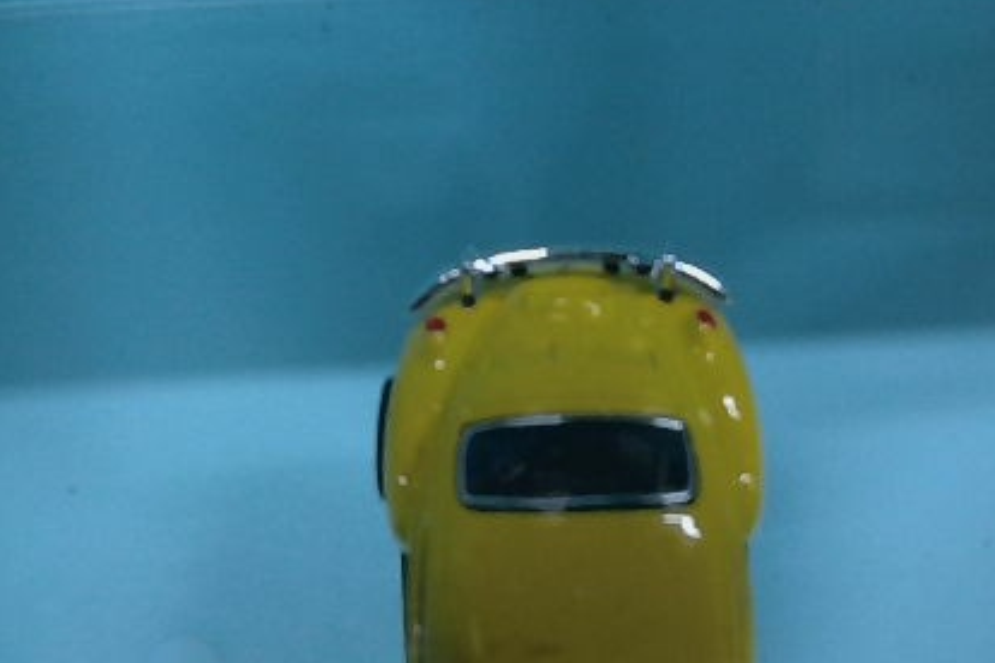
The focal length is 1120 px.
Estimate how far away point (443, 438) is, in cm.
13.6
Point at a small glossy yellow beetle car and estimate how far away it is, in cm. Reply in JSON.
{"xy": [573, 445], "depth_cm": 13.3}
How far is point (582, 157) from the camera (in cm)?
18.4
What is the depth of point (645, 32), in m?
0.183
